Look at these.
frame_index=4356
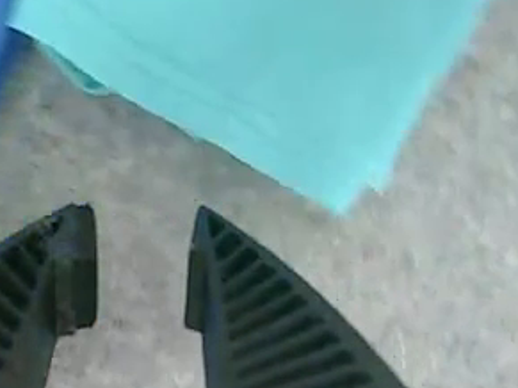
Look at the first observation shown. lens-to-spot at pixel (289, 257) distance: 29.9cm
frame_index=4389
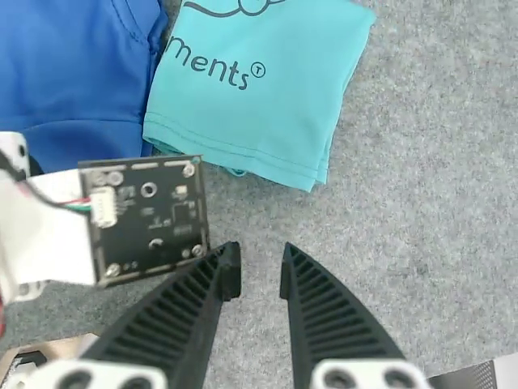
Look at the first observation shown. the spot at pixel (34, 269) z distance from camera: 11.7cm
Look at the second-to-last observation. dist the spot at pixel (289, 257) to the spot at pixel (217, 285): 18.4cm
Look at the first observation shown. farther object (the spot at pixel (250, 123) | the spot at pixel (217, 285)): the spot at pixel (250, 123)
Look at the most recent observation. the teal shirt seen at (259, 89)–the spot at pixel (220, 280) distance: 18.3cm
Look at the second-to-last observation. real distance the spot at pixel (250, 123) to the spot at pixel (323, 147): 2.6cm
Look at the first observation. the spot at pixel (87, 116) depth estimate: 26.1cm
